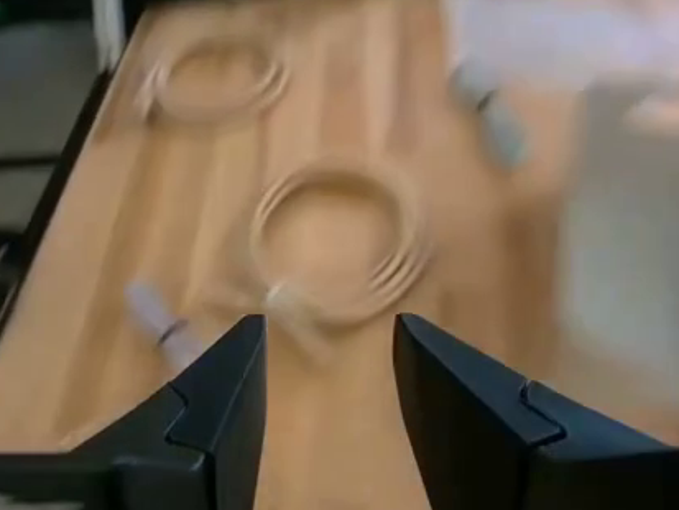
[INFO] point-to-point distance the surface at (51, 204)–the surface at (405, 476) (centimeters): 36.7
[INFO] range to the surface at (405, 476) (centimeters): 29.8
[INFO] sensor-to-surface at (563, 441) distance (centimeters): 6.5
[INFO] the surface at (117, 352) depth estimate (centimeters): 35.9
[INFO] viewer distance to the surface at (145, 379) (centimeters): 34.5
